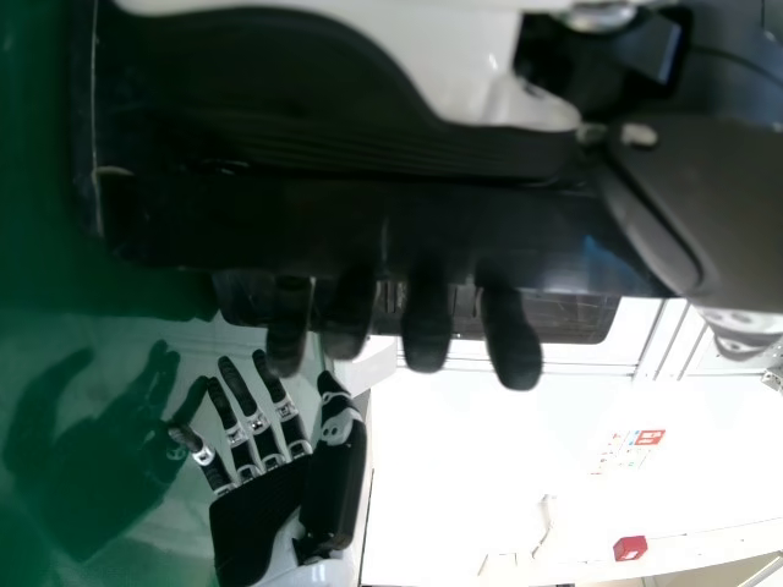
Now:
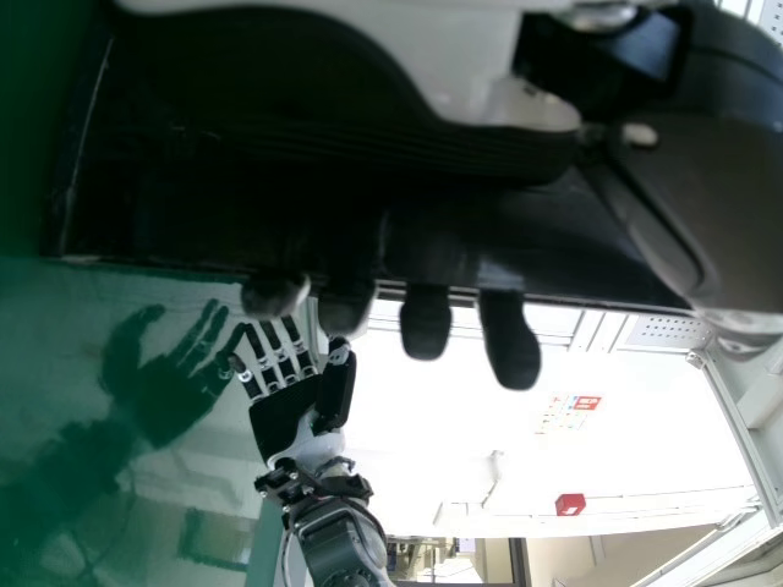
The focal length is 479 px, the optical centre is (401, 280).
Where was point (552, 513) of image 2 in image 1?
[609, 558]
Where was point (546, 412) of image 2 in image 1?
[604, 450]
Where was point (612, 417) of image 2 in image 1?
[678, 450]
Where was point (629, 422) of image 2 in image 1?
[696, 454]
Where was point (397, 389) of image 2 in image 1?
[432, 433]
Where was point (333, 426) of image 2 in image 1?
[330, 548]
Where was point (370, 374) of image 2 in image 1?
[400, 417]
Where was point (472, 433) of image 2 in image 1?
[520, 477]
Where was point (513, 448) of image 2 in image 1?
[566, 490]
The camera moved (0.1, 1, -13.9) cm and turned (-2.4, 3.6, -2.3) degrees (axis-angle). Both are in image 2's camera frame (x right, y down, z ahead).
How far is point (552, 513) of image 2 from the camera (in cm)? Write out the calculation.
Same point in image 1: (609, 558)
Lens distortion: too large to triangulate
Estimated depth ≈ 106.1 cm
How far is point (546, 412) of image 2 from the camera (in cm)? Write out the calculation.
Same point in image 1: (604, 450)
Lens distortion: too large to triangulate
Estimated depth ≈ 98.9 cm
